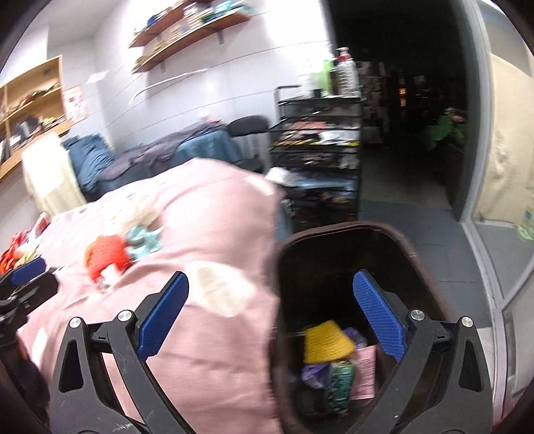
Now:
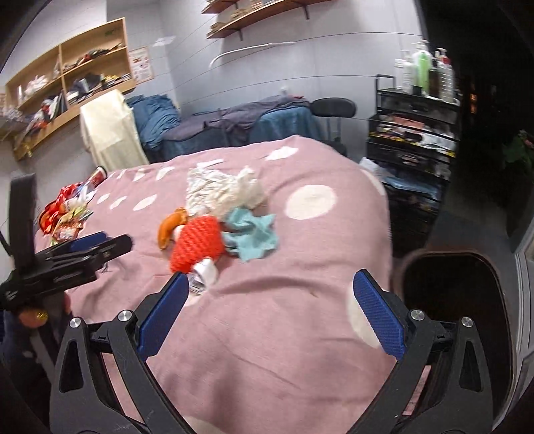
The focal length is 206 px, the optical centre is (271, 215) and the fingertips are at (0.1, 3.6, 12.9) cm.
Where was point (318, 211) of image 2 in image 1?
[191, 216]
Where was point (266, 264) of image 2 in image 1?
[142, 260]
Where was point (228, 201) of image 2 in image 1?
[128, 222]
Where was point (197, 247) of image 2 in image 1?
[102, 257]
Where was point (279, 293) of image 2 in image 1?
[147, 278]
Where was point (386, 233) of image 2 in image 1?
[265, 226]
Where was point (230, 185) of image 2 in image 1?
[130, 209]
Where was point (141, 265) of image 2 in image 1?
[72, 282]
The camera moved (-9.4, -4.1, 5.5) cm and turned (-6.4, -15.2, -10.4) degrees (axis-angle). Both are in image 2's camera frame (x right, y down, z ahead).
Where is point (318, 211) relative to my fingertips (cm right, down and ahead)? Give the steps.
Match in image 1: (191, 216)
Lens distortion: too large to triangulate
Depth by eye ≈ 25.2 cm
Right of the camera ≈ 5.9 cm
Down from the camera ≈ -0.5 cm
Offset = (right, down, depth) - fingertips = (5.9, -0.5, 25.2) - (0.1, 3.6, 12.9) = (5.8, -4.1, 12.3) cm
If I closed now, would that point be between the fingertips? no
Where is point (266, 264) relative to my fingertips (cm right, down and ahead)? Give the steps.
Match in image 1: (142, 260)
Lens distortion: too large to triangulate
Depth by eye ≈ 18.8 cm
Right of the camera = (x - centre x) · depth / focal length = (266 - 271) · 18.8 / 206 = -0.5 cm
Down from the camera = (y - centre y) · depth / focal length = (264 - 215) · 18.8 / 206 = 4.5 cm
Offset = (right, down, depth) - fingertips = (-0.5, 4.5, 18.8) - (0.1, 3.6, 12.9) = (-0.6, 0.9, 5.9) cm
If I closed now, would that point be between the fingertips? no
